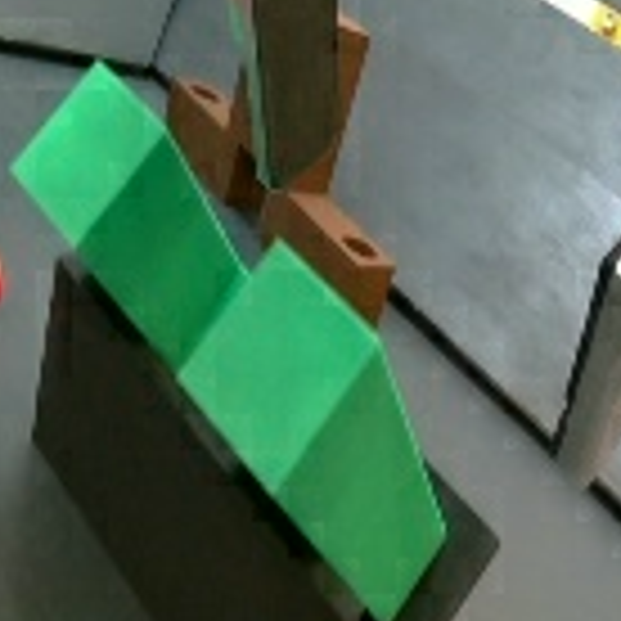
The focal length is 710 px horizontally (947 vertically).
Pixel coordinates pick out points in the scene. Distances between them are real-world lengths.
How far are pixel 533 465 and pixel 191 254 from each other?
21.7cm

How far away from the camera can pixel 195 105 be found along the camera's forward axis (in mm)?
445

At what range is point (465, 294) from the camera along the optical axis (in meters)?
0.403

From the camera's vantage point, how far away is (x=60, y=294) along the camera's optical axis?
0.209 m

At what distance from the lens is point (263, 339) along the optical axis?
0.465 ft

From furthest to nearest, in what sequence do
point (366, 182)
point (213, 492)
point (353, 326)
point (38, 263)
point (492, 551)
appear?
point (366, 182), point (38, 263), point (492, 551), point (213, 492), point (353, 326)

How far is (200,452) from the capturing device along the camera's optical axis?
0.569 ft

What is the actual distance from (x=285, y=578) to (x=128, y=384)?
62mm

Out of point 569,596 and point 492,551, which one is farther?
point 569,596

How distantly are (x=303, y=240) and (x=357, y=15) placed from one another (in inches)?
7.59

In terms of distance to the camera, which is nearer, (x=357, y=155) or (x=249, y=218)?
(x=249, y=218)

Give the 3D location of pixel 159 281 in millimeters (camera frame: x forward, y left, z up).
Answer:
(189, 39, 5)

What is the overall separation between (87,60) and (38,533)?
1.184 ft

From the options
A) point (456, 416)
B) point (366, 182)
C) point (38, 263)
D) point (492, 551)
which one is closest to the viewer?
point (492, 551)

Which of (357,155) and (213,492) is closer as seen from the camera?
(213,492)

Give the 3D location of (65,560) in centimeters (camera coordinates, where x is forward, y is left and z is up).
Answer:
(19.8, 6.8, -5.2)

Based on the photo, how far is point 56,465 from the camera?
220 millimetres

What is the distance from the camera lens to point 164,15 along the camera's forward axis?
1.831 ft

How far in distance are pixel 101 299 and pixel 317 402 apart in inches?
3.59

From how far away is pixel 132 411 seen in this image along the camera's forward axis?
19.1 cm

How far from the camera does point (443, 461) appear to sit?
1.023 feet

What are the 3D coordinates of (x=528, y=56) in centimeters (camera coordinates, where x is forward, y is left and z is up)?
(46.5, -14.3, 12.5)

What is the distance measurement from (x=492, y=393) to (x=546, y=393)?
0.097ft
